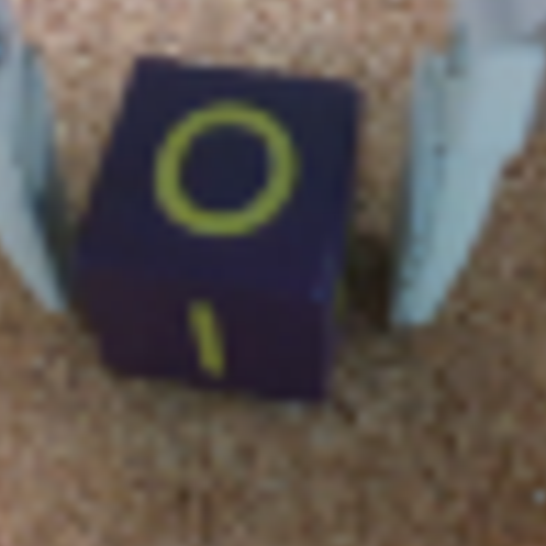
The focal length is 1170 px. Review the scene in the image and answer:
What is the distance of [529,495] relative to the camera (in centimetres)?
16.8

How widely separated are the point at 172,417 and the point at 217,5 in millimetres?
82

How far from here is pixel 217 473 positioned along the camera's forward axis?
0.17 meters

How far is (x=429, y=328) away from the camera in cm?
18.2

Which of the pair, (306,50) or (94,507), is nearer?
(94,507)

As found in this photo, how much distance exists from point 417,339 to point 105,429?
49mm

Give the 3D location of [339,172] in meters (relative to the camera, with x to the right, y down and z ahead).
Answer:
(0.009, -0.014, 0.165)

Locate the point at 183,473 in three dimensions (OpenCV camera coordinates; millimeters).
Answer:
(-13, 29, 171)

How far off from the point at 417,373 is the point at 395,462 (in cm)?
1.5

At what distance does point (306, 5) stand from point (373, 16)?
1.3 cm

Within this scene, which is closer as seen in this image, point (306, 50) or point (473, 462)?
point (473, 462)

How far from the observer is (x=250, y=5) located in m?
0.22

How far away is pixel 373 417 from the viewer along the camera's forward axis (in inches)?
6.87

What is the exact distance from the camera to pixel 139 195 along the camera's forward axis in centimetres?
17.1

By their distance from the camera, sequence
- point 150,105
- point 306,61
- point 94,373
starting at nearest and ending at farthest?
point 150,105 → point 94,373 → point 306,61

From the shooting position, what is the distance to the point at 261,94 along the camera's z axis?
160 mm

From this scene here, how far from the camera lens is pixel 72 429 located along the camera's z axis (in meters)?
0.18

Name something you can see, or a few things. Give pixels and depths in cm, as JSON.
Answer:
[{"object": "purple block", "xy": [228, 239], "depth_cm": 16.8}]
